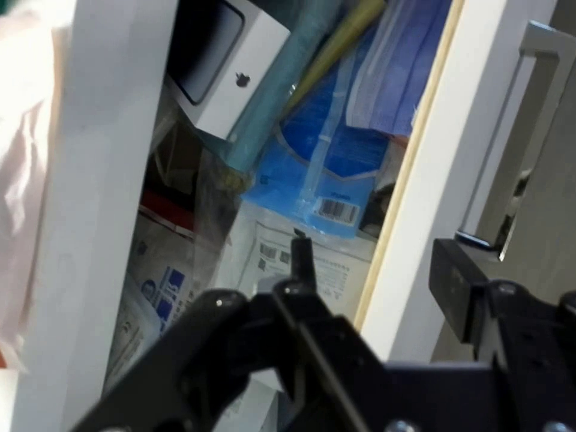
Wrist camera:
What is the depth value of point [266, 221]?
=> Roughly 34.8cm from the viewpoint.
What is the depth value of point [137, 157]?
=> Roughly 33.0cm from the viewpoint.
What is the depth value of the white phone box at [230, 72]?
=> Roughly 33.1cm from the viewpoint.
